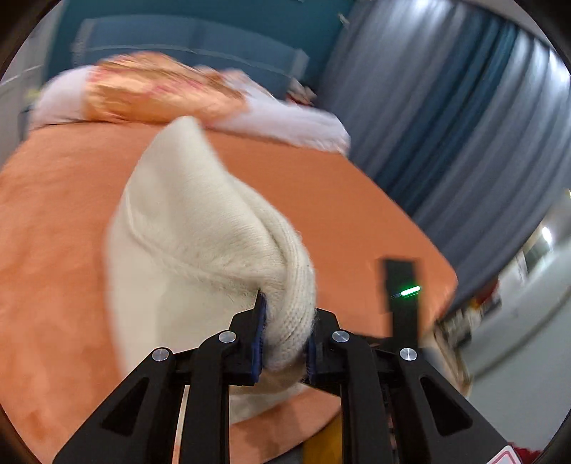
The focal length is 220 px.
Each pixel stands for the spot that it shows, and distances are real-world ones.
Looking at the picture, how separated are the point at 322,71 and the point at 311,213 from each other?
194.7 centimetres

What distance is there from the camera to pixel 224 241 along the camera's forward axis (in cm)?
13.1

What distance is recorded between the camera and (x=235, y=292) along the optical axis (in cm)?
13.0

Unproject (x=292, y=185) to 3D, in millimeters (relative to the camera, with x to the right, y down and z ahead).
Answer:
(16, -175, 703)

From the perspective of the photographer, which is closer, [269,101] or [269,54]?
[269,101]

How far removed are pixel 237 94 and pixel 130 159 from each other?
56.0 cm

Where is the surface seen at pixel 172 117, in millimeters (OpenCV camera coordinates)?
(-468, -497, 717)

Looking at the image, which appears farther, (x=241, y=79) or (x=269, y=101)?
(x=241, y=79)

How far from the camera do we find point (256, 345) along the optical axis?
7.5cm

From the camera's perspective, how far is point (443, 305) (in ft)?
1.806

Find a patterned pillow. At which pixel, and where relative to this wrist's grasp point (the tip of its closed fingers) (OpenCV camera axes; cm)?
(157,89), offset (-51.8, -62.9, 48.8)

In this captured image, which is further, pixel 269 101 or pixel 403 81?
pixel 403 81

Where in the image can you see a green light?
[412, 290]

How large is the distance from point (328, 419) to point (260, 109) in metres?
1.055

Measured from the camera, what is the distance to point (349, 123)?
63.68 inches

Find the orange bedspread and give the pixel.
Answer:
(54,221)

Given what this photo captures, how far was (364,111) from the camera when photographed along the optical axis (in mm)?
1463

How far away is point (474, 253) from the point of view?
969mm

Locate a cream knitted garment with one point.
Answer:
(200,228)

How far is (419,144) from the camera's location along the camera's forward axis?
1156 mm

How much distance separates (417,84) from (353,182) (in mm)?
956
